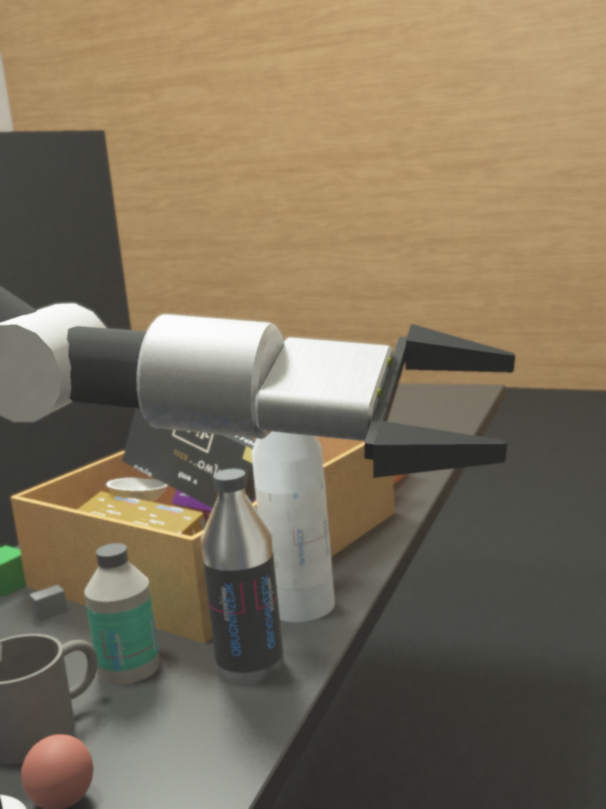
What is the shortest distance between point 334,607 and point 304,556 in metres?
0.086

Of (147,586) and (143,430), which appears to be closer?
(147,586)

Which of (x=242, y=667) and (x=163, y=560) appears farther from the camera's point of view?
(x=163, y=560)

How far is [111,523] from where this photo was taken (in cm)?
102.8

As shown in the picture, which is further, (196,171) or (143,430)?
(196,171)

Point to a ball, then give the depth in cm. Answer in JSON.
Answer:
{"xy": [57, 772], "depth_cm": 72.6}

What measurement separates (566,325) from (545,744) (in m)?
2.754

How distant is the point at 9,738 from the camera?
0.807m

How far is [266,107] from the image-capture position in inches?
182.64

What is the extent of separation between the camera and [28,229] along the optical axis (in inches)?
72.40

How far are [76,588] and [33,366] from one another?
64.8 centimetres

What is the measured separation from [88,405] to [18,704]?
4.235 ft

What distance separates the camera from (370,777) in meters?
1.795

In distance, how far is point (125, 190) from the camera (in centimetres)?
513.9

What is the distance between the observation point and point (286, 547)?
3.263ft

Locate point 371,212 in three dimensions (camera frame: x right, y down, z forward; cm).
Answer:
(33.5, -94.0, 455.0)

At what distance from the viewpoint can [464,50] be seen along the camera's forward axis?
4152mm

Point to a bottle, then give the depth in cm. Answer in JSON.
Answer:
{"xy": [241, 587], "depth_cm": 87.4}

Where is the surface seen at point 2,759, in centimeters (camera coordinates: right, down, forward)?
(-26.4, 31.1, 81.4)
